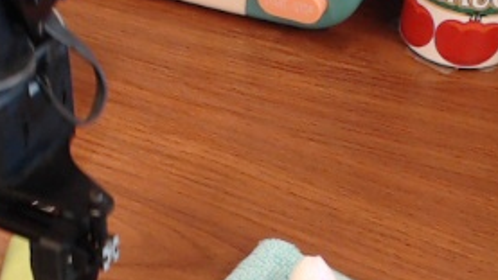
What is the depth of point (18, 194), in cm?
38.9
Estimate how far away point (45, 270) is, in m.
0.401
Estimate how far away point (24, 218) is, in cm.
40.4
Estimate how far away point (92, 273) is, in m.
0.430
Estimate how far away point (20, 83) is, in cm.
36.5
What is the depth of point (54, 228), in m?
0.394
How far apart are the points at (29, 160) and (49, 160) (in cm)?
0.8
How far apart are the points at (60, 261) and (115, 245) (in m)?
0.021
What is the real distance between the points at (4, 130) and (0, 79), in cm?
2.3
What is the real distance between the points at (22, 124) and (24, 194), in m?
0.025
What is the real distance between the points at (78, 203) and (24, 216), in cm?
3.2
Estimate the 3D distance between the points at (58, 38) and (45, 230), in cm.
6.9
